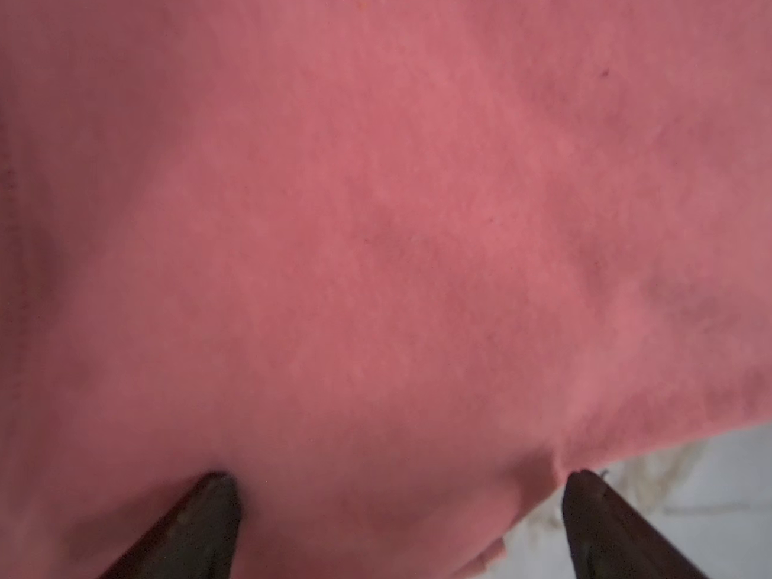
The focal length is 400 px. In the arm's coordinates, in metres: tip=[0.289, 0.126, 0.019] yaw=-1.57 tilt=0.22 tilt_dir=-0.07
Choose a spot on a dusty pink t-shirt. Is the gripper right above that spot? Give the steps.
Dusty pink t-shirt: pixel (376, 205)
Spot straight below the gripper: (404, 489)
Gap right in the picture ~ -0.005 m
Gap up in the picture ~ 0.063 m
Picture right, in the arm's axes = (cos(yaw), sin(yaw)) = (cos(-1.57), sin(-1.57)) = (0.001, -1.000)
Picture up, in the arm's axes = (-sin(yaw), cos(yaw)) = (1.000, 0.001)
Move = gap right * picture right + gap up * picture up = -0.005 * (0.001, -1.000) + 0.063 * (1.000, 0.001) = (0.063, 0.005) m
Target = tip + move = (0.289, 0.126) + (0.063, 0.005) = (0.352, 0.131) m
Length of the move = sqrt(0.063**2 + 0.005**2) = 0.063 m
Lined up (within 0.02 m)? 0.063 >= 0.02, so no
